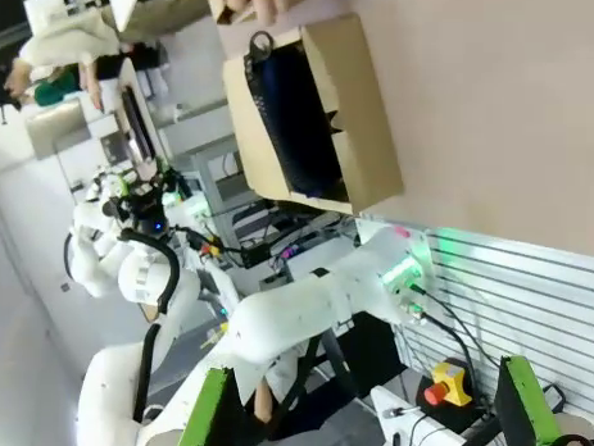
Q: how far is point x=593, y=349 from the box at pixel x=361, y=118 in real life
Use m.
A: ~0.474 m
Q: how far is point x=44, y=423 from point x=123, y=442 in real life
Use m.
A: ~3.253 m
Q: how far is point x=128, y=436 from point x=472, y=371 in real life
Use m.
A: ~0.664 m
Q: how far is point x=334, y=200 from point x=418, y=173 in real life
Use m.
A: ~0.123 m
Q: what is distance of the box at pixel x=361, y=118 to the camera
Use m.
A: ~0.561 m
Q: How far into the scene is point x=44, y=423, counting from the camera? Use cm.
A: ~317.7 cm
